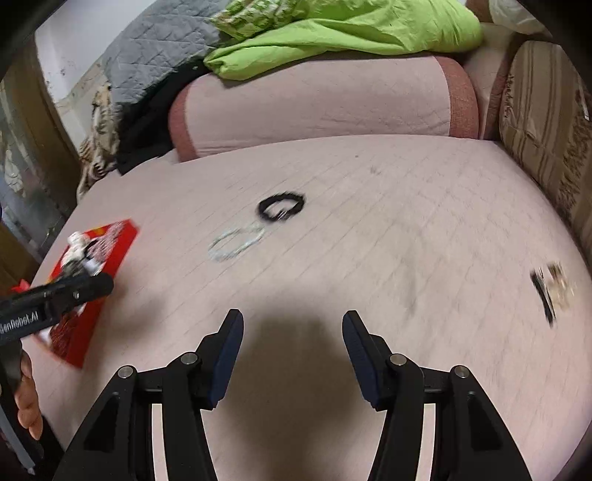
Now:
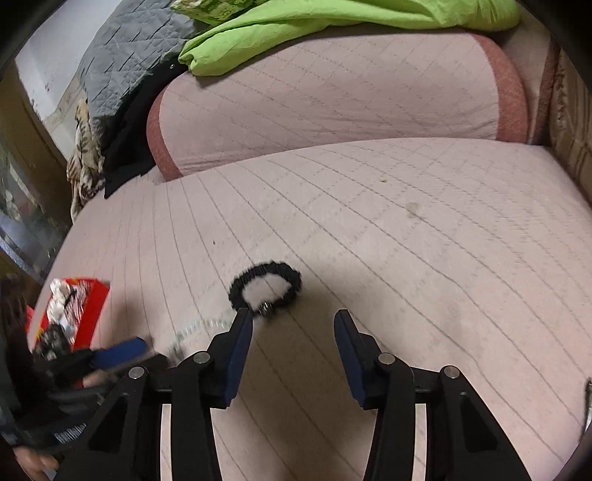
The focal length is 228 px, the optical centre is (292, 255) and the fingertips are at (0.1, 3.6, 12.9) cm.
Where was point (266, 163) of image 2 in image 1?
[271, 150]
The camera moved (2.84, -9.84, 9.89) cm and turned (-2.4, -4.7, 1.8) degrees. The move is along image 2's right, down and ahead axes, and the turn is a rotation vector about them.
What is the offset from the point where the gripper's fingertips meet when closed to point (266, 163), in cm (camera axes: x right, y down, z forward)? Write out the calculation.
In image 1: (271, 150)
Lens distortion: too large to triangulate
Depth ~ 32.0 cm
Right of the camera ~ -3.8 cm
Down from the camera ~ -13.8 cm
From the fingertips = (right, down, depth) - fingertips = (-3.8, -13.8, 32.0) - (0.1, 3.6, 12.9) = (-3.9, -17.4, 19.1) cm
If I closed now, would that point be between the fingertips? no
